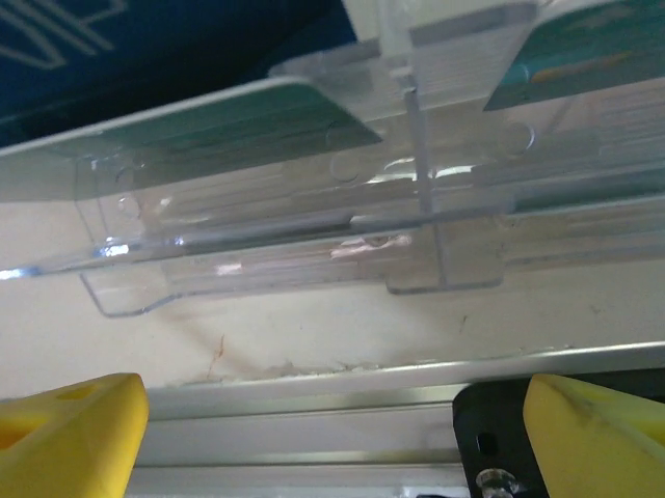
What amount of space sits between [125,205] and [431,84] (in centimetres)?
10.6

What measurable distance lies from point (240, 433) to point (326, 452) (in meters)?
0.036

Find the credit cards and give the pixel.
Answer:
[260,119]

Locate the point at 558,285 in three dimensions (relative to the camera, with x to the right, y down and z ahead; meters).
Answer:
(0.065, 0.011, 0.116)

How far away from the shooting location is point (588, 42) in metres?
0.091

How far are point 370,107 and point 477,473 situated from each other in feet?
0.436

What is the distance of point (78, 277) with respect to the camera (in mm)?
157

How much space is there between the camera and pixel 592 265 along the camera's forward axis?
11.2 centimetres

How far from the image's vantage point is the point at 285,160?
119 millimetres

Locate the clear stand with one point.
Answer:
[312,239]

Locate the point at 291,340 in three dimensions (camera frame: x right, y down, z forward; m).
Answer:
(-0.014, 0.033, 0.145)

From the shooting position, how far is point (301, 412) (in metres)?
0.156

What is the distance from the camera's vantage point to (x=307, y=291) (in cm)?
13.6

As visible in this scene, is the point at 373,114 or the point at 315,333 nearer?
the point at 373,114

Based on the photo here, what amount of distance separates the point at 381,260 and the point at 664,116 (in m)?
0.078

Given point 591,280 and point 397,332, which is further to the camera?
point 397,332

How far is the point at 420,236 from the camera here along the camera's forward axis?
120 millimetres

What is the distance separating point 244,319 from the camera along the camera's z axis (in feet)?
0.480

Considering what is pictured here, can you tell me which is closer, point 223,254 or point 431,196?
point 431,196
